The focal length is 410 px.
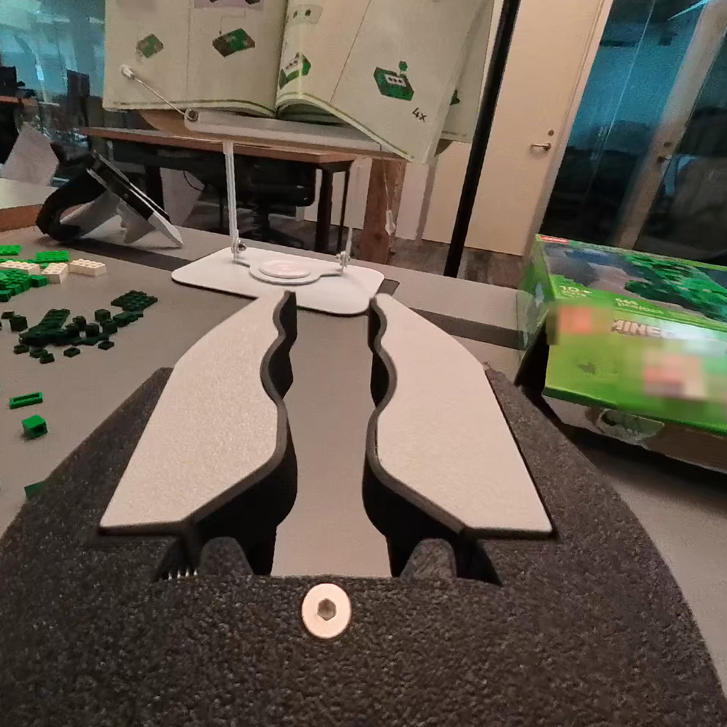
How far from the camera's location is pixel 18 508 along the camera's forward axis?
180 millimetres

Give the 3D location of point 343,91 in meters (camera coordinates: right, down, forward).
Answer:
(-0.019, -0.241, 0.335)

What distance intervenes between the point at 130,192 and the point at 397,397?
0.54 m

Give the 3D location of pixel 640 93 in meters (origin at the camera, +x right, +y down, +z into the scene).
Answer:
(2.020, -2.026, 3.021)

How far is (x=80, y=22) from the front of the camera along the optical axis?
141.19 inches

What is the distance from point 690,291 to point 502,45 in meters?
1.28

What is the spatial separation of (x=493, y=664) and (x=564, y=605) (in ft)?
0.05

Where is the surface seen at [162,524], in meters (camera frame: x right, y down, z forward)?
(-0.031, 0.024, 0.063)

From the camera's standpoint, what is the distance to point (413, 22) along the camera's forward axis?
1.161 ft

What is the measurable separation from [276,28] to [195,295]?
10.53 inches

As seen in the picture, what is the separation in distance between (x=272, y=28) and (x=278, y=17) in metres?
0.01

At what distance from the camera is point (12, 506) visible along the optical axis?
18.0 cm

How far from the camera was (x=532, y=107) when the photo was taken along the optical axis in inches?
123.74

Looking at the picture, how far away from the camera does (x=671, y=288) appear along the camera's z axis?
0.35 m

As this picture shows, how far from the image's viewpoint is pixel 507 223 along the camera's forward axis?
11.794ft

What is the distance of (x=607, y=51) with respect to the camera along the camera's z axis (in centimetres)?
293.8

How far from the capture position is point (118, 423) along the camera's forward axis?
7.7 cm
